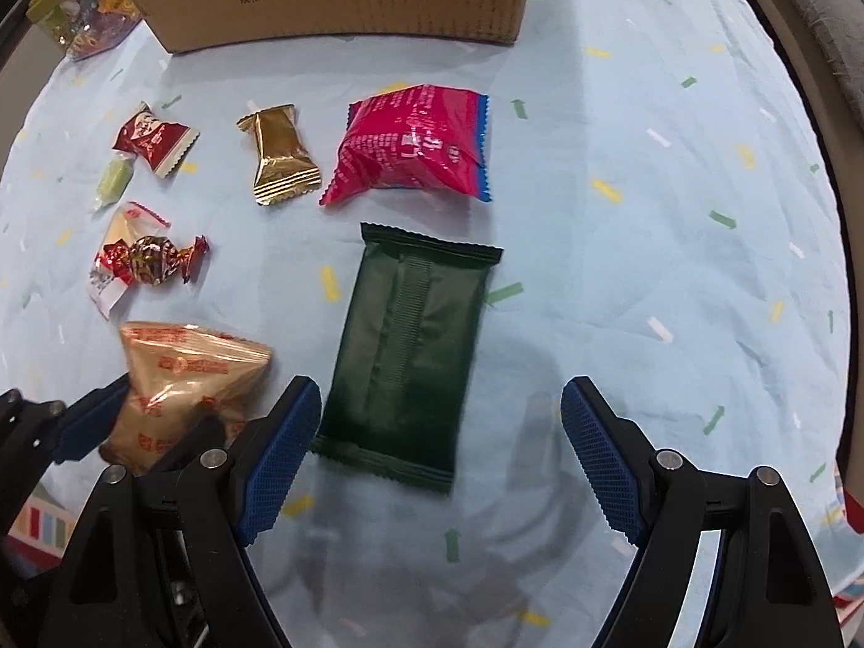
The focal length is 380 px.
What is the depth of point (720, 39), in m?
0.187
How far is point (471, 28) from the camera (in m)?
0.168
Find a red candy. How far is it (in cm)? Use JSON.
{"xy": [420, 137], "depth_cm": 12.6}
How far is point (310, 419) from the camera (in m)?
0.106
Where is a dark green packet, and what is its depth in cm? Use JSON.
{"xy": [409, 336], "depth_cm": 13.3}
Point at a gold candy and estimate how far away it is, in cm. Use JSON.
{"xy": [288, 173], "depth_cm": 15.2}
